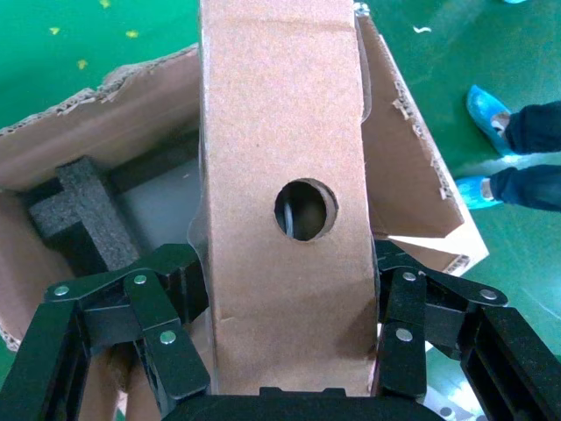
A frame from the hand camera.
What is the direct line distance between the spot at pixel x=253, y=221 and the spot at pixel x=349, y=293? [centimetres] Round it. 4
From this vantage point, how far off is the spot at pixel x=272, y=310? [centimetres] Round it. 11
Pick the farther one: the spot at pixel x=349, y=293 or the spot at pixel x=41, y=72. spot at pixel x=41, y=72
How far back from the lens is the spot at pixel x=282, y=253? [centimetres] Round it. 11
Range to the spot at pixel x=299, y=307? [centimetres] Round it. 11
Tell me how far into the scene the spot at pixel x=105, y=287 sits, measured from the camera. [centimetres] Round it. 11
